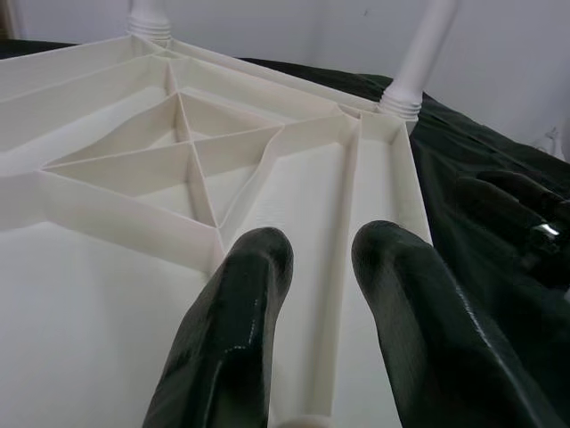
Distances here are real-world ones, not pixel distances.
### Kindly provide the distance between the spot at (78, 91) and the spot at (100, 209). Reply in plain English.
The 3D distance between the spot at (78, 91) and the spot at (100, 209) comes to 5.6 in.

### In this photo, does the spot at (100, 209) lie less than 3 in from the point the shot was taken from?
nope

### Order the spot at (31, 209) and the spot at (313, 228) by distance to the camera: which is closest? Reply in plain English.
Of the spot at (31, 209) and the spot at (313, 228), the shallower in depth is the spot at (31, 209).

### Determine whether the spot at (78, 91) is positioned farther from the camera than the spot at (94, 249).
yep

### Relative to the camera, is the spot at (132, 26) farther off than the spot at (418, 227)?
yep

